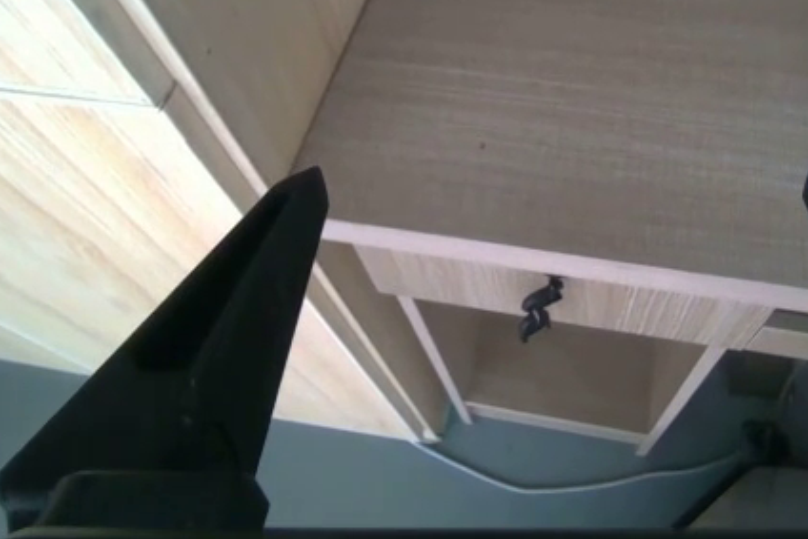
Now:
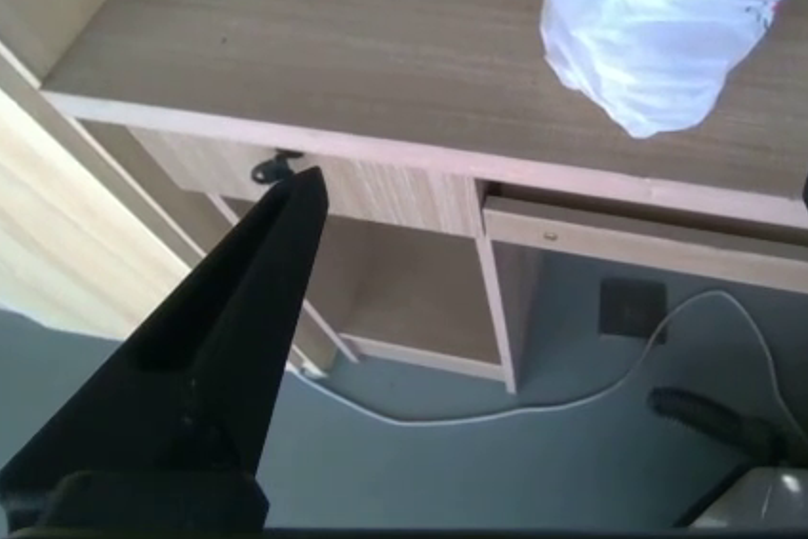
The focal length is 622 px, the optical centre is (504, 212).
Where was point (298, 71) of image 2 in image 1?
[585, 187]
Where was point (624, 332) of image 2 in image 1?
[751, 387]
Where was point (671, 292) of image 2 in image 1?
hidden
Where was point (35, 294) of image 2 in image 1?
hidden
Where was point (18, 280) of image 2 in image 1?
hidden
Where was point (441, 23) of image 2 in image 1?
[733, 124]
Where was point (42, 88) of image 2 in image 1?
hidden
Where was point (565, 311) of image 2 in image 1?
hidden
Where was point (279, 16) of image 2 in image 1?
[538, 114]
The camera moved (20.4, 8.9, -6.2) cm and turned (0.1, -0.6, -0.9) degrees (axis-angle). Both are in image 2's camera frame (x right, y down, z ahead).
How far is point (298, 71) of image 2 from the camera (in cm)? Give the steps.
In image 1: (585, 187)
Lens distortion: small
Corrected for the turn = (585, 187) rotated by (-0.1, 0.6, 0.9) degrees = (592, 189)
Shift in x = 592 - 298 = 294 px
Pixels from centre = 592 - 504 = 88 px
Depth = (focal length * move right - pixels from centre * move ahead) / shift = (622 * 20.4 - 88 * (-6.2)) / 294 = (12688.8 - (-545.6)) / 294 = 13234.4 / 294 = 45.0 cm
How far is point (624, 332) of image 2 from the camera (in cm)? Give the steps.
In image 1: (751, 387)
Lens distortion: small
Corrected for the turn = (751, 387) rotated by (-0.1, 0.6, 0.9) degrees = (756, 393)
Shift in x = 756 - 624 = 132 px
Pixels from centre = 756 - 504 = 252 px
Depth = (focal length * move right - pixels from centre * move ahead) / shift = (622 * 20.4 - 252 * (-6.2)) / 132 = (12688.8 - (-1562.4)) / 132 = 14251.2 / 132 = 108.0 cm
